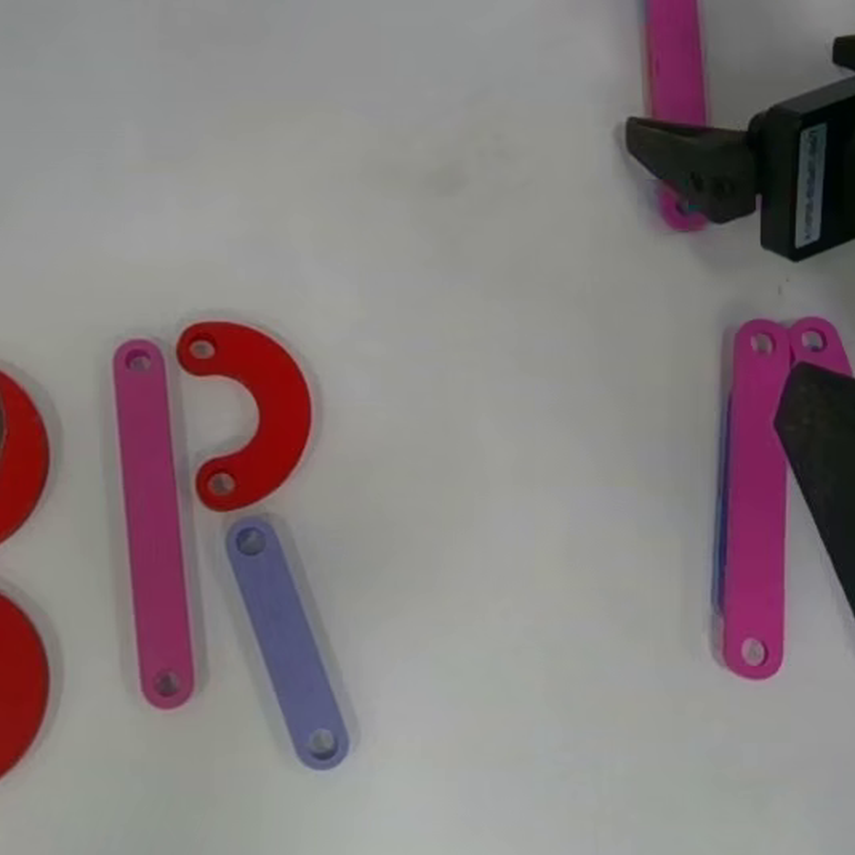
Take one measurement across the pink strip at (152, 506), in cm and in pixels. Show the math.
True size ≈ 13.0 cm
Endpoints: (138, 339), (170, 708)
Size in the image = √((170 − 138)² + (708 − 339)²) = 370 px
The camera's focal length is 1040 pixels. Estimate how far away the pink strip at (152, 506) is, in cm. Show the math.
Distance from the camera = focal length × true size / size in the image = 1040 × 13.0 / 370 = 36.5 cm
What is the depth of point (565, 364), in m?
0.39
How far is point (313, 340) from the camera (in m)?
0.38
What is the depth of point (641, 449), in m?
0.38
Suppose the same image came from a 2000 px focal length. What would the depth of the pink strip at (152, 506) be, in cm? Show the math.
Distance from the camera = focal length × true size / size in the image = 2000 × 13.0 / 370 = 70.3 cm
